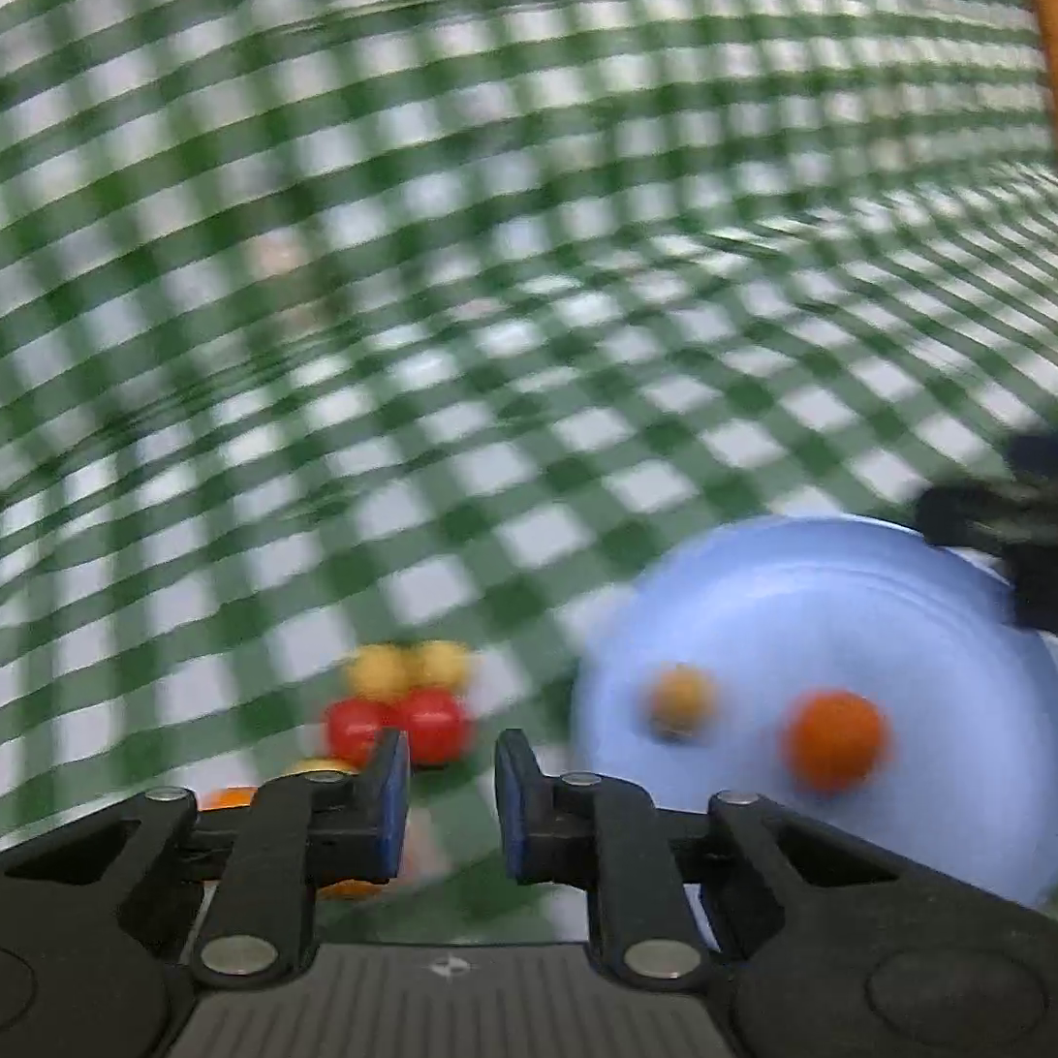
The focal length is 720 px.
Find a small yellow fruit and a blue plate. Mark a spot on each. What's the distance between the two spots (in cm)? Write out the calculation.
Small yellow fruit: at (375, 674), depth ≈ 30.6 cm
Blue plate: at (784, 608), depth ≈ 29.2 cm
Gap across the image ≈ 18.1 cm
Depth gap = 30.6 − 29.2 = 1.4 cm
Distance = √(gap across the image² + depth gap²) = √(18.1² + 1.4²) = 18.2 cm
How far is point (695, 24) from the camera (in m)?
0.46
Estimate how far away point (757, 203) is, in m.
0.57
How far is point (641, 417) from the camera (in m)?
0.41
